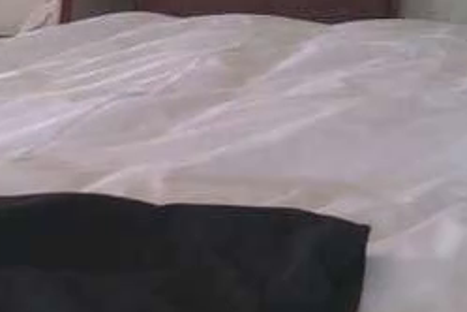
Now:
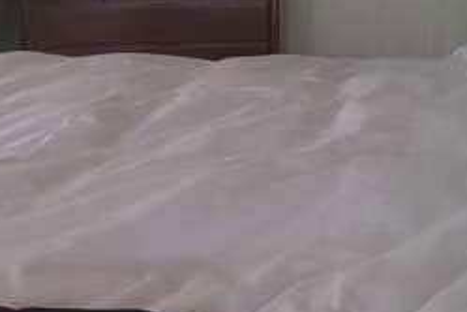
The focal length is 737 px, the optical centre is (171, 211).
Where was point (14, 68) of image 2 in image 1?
[134, 26]
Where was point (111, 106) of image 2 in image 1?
[237, 54]
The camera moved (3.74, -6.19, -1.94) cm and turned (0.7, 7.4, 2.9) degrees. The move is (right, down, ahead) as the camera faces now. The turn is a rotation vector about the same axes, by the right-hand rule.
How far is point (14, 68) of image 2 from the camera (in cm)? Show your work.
Match in image 1: (134, 26)
Lens distortion: small
Without the rotation = (134, 26) rotated by (-0.7, -7.4, -2.9) degrees = (28, 37)
Shift in y = 37 - 68 = -31 px
Pixels from centre = 37 - 211 = -174 px
Depth = (focal length * move down - pixels from centre * move ahead) / shift = (737 * (-6.19) - (-174) * (-1.94)) / (-31) = (-4562.03 - 337.56) / (-31) = -4899.59 / (-31) = 158.1 cm
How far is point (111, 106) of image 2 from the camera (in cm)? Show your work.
Match in image 1: (237, 54)
Lens distortion: small
Without the rotation = (237, 54) rotated by (-0.7, -7.4, -2.9) degrees = (134, 63)
Shift in y = 63 - 106 = -43 px
Pixels from centre = 63 - 211 = -148 px
Depth = (focal length * move down - pixels from centre * move ahead) / shift = (737 * (-6.19) - (-148) * (-1.94)) / (-43) = (-4562.03 - 287.12) / (-43) = -4849.15 / (-43) = 112.8 cm
